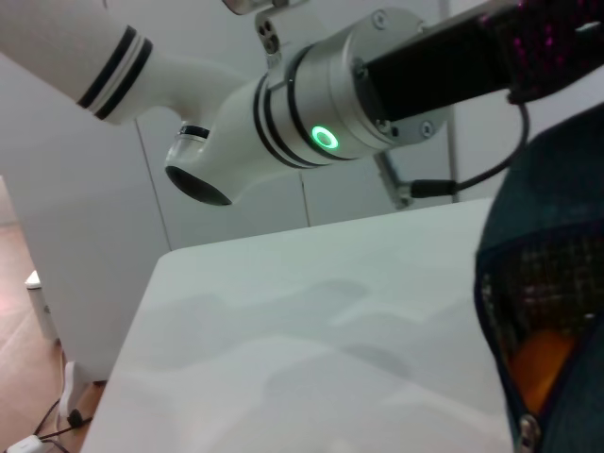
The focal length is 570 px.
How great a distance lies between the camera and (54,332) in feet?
6.57

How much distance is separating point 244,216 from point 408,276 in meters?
0.88

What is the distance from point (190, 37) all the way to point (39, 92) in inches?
14.99

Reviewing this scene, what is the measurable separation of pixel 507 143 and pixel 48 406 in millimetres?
1451

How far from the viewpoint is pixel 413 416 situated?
0.37 m

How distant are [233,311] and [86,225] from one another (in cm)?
103.0

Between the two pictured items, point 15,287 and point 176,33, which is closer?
point 176,33

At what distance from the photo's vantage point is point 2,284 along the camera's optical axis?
2595 mm

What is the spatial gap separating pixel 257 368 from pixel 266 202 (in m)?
0.96

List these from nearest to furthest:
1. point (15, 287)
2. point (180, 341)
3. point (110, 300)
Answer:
1. point (180, 341)
2. point (110, 300)
3. point (15, 287)

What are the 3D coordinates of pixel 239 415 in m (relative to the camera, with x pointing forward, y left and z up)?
(0.386, 0.046, -0.126)

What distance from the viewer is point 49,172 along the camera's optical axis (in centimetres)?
137.3

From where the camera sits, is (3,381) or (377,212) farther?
(3,381)

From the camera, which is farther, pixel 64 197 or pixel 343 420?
pixel 64 197

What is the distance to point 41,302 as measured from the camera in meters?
1.94

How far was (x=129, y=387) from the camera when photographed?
0.43 metres

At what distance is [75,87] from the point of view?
375 millimetres

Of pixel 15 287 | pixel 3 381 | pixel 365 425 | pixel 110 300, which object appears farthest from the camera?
pixel 15 287

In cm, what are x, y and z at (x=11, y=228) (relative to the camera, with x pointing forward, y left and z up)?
(332.6, 170.9, -0.1)

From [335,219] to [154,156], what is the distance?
1.491ft

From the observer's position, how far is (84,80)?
37.2 centimetres

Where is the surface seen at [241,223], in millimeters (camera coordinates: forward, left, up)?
(1406, 166, 13)

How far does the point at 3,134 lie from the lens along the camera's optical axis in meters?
1.34
